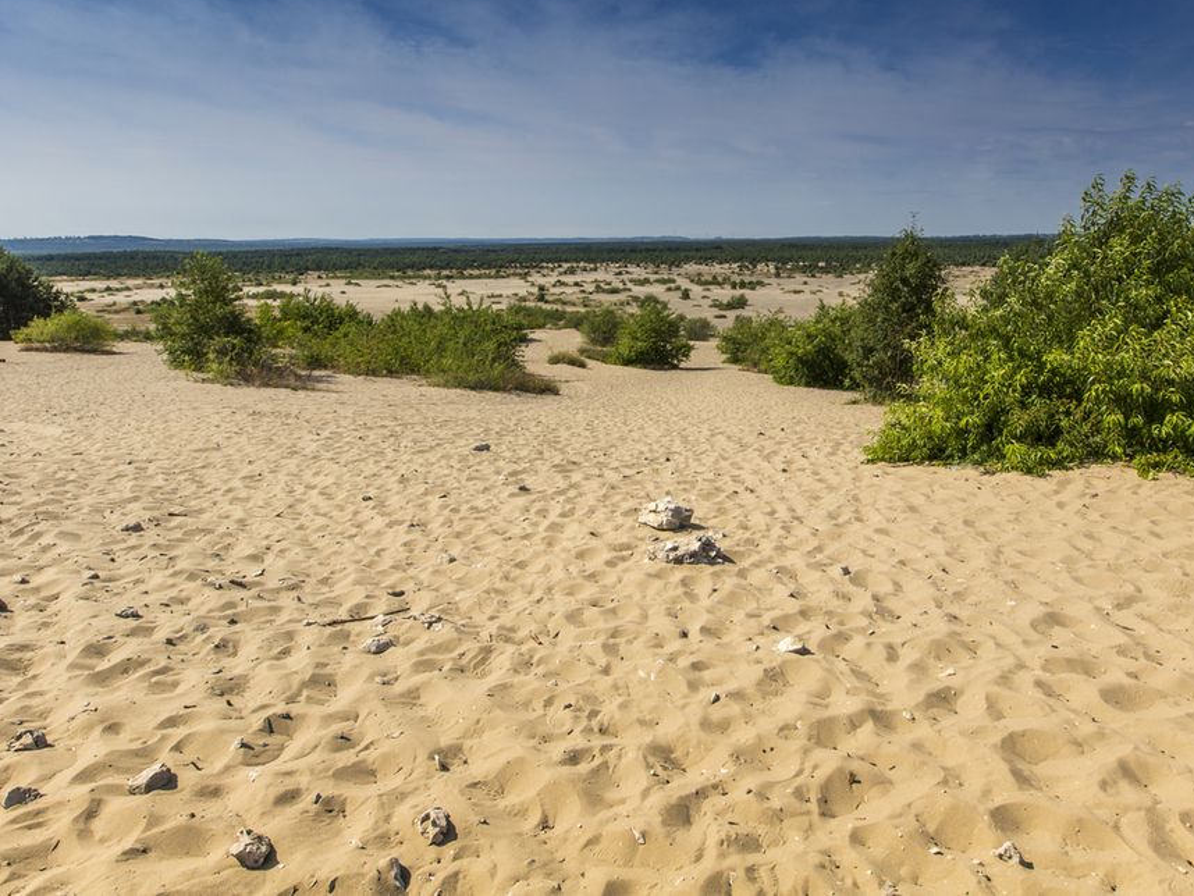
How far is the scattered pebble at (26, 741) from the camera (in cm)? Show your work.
Endpoints: (7, 745), (49, 741)
Physical span ≈ 17.5 cm
Span in the image = √((49 − 7)² + (745 − 741)²) = 42 px
Focal length ≈ 730 px
Depth = focal length × physical span / span in the image = 730 × 17.5 / 42 = 304.2 cm
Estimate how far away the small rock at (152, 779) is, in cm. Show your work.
Endpoints: (126, 784), (177, 775)
Physical span ≈ 19.9 cm
Span in the image = √((177 − 126)² + (784 − 775)²) = 52 px
Depth = focal length × physical span / span in the image = 730 × 19.9 / 52 = 279.4 cm
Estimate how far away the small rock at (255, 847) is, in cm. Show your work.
Endpoints: (228, 852), (276, 852)
Physical span ≈ 16.4 cm
Span in the image = 276 − 228 = 48 px
Depth = focal length × physical span / span in the image = 730 × 16.4 / 48 = 249.4 cm
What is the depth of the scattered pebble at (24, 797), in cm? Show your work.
Endpoints: (1, 803), (40, 791)
Physical span ≈ 15.1 cm
Span in the image = √((40 − 1)² + (803 − 791)²) = 41 px
Depth = focal length × physical span / span in the image = 730 × 15.1 / 41 = 268.9 cm
